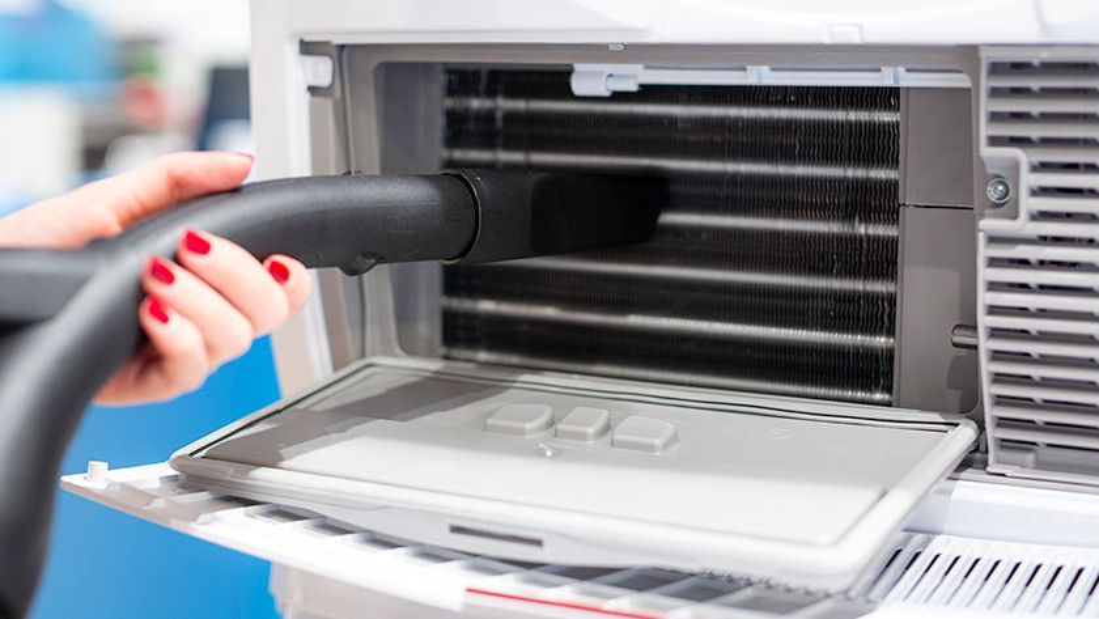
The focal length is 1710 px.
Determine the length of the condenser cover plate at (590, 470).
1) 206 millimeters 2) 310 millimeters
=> 2
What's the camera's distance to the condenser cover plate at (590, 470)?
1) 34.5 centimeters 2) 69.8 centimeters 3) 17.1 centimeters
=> 2
